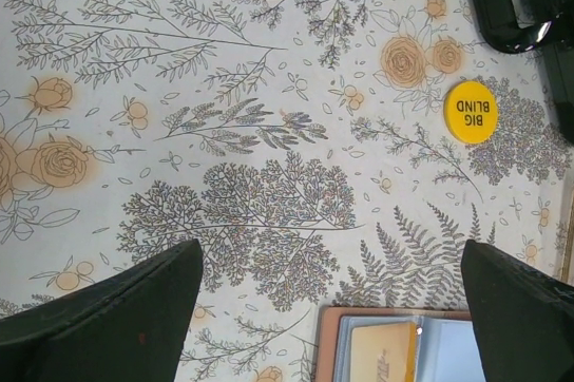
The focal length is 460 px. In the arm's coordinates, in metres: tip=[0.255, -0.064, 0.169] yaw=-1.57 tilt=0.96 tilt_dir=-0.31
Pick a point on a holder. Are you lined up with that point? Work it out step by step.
Holder: at (335, 360)
Spot straight below the gripper: (238, 229)
Gap right in the image ≈ 0.066 m
Gap up in the image ≈ -0.091 m
Image right, in the arm's axes = (cos(yaw), sin(yaw)) = (cos(-1.57), sin(-1.57)) = (0.001, -1.000)
Image up, in the arm's axes = (-sin(yaw), cos(yaw)) = (1.000, 0.001)
Move = gap right · image right + gap up · image up = 0.066 · (0.001, -1.000) + (-0.091) · (1.000, 0.001) = (-0.091, -0.066) m
New position = tip + move = (0.255, -0.064) + (-0.091, -0.066) = (0.164, -0.130) m
Distance to move = √((-0.091)² + (-0.066)²) = 0.112 m
Lined up (within 0.02 m)? 0.112 ≥ 0.02, so no
